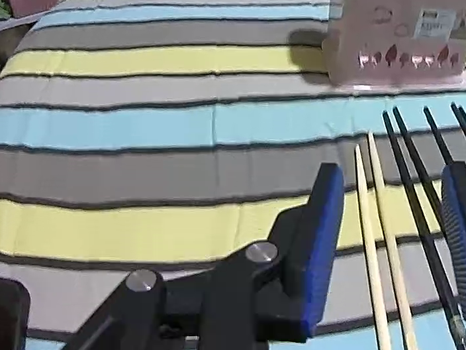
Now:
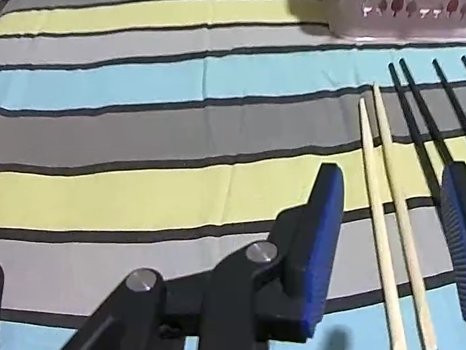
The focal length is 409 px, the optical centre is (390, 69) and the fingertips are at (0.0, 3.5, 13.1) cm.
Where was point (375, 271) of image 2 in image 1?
[366, 298]
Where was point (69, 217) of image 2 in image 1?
[90, 248]
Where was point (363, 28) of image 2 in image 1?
[360, 78]
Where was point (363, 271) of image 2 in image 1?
[354, 300]
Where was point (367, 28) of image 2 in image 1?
[364, 77]
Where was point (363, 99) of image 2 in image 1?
[359, 146]
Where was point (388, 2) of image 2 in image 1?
[382, 53]
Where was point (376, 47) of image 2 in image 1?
[371, 96]
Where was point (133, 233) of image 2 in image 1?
[150, 264]
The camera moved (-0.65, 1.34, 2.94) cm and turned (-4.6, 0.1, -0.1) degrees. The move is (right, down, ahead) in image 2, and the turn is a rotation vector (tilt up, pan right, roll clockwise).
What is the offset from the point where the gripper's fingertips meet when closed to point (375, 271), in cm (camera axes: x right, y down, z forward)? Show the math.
Same point in image 1: (366, 298)
Lens distortion: too large to triangulate
Depth by eye ≈ 19.8 cm
Right of the camera ≈ -0.8 cm
Down from the camera ≈ 10.7 cm
Offset = (right, down, depth) - fingertips = (-0.8, 10.7, 19.8) - (0.0, 3.5, 13.1) = (-0.8, 7.2, 6.7) cm
If I closed now, would that point be between the fingertips? no
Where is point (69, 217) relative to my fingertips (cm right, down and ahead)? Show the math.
Same point in image 1: (90, 248)
Lens distortion: too large to triangulate
Depth by eye ≈ 17.1 cm
Right of the camera ≈ -18.7 cm
Down from the camera ≈ 8.7 cm
Offset = (right, down, depth) - fingertips = (-18.7, 8.7, 17.1) - (0.0, 3.5, 13.1) = (-18.7, 5.2, 4.0) cm
If I closed now, would that point be between the fingertips? no
